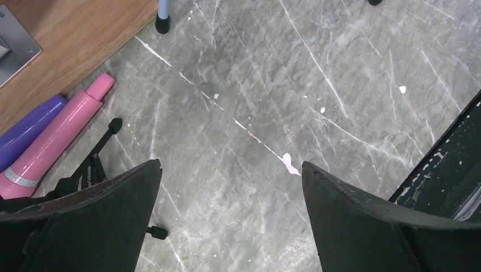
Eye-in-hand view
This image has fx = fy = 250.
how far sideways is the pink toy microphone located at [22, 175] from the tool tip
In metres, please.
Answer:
0.270 metres to the left
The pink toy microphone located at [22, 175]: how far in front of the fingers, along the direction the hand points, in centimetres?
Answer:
7.3 centimetres
